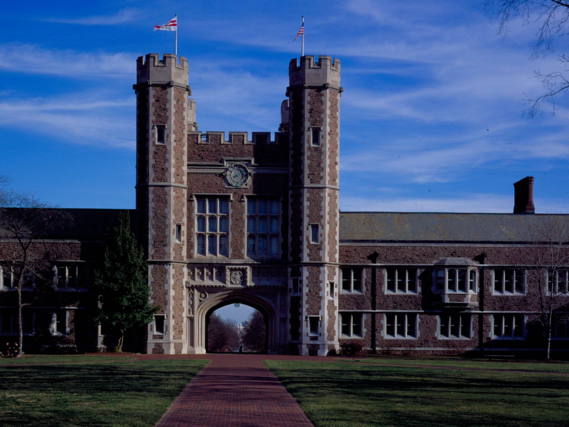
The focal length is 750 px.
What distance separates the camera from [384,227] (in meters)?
41.8

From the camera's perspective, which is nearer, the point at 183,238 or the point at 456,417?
the point at 456,417

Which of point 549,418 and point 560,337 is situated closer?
point 549,418

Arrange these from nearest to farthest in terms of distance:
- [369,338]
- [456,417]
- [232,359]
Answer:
[456,417] → [232,359] → [369,338]

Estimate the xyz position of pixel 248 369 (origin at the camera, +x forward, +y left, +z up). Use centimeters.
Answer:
(2656, 129, -549)

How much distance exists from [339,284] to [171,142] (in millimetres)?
11291

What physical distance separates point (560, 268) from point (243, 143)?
18149 mm

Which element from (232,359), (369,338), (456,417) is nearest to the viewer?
(456,417)

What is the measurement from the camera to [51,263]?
123 ft

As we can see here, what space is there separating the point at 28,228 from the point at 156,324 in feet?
27.0

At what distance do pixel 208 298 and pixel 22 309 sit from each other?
9.40 meters

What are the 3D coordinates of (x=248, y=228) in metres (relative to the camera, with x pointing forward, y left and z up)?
(38.10, 1.83, -0.77)

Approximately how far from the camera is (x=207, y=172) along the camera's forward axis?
124ft

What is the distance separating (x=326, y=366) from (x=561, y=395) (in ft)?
33.6

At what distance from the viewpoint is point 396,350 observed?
39694 mm

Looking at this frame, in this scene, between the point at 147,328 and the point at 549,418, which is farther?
the point at 147,328

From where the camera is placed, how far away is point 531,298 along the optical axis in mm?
40944

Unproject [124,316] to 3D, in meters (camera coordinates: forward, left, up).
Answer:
(34.40, 7.41, -4.77)

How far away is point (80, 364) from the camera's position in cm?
2681

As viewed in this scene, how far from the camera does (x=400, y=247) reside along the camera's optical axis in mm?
40123

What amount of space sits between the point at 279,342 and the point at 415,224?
34.9ft

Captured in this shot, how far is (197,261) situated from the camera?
3721 centimetres

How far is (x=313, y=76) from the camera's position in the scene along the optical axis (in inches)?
1494
